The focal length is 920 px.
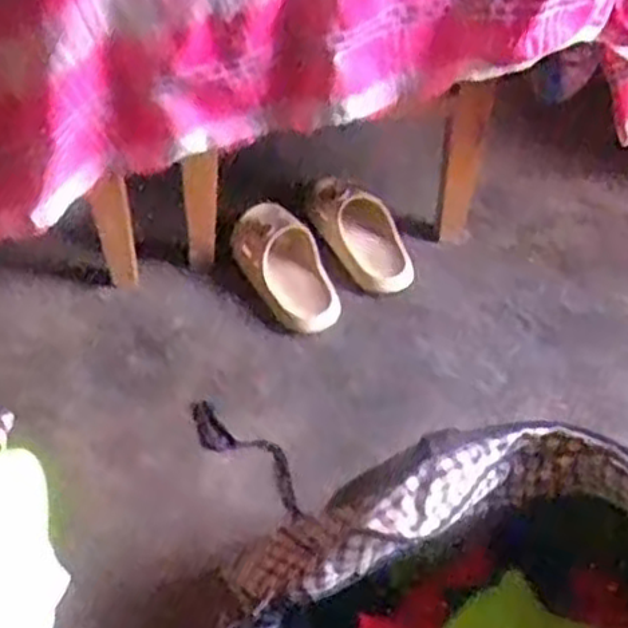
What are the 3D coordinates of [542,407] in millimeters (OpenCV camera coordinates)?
(269, 110, 1079)

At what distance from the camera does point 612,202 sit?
1239mm

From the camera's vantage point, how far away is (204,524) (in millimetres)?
976

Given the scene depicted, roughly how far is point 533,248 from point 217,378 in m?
0.47

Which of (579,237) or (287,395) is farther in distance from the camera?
(579,237)

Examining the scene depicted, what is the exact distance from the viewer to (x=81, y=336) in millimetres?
1137

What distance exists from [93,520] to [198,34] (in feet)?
1.60

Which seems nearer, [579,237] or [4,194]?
[4,194]

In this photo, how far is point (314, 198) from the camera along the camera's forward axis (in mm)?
1217

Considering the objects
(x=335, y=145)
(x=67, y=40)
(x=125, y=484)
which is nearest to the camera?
(x=67, y=40)

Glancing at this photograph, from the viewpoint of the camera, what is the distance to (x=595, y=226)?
1241 millimetres

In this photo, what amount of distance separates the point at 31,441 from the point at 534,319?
24.30 inches

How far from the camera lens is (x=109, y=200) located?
1114mm

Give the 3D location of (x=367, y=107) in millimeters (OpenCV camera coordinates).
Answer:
(53, -203, 918)

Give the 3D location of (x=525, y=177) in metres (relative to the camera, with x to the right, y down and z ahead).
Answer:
(0.274, -0.176, 1.196)

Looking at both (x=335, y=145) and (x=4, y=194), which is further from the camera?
(x=335, y=145)

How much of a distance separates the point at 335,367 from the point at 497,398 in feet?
0.64

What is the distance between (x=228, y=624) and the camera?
82.4 cm

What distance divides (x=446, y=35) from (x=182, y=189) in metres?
0.41

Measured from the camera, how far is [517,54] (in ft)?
2.90

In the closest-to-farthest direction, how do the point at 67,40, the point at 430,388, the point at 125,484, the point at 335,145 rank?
the point at 67,40 < the point at 125,484 < the point at 430,388 < the point at 335,145

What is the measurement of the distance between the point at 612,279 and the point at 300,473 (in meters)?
0.49

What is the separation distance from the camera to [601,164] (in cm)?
119.1
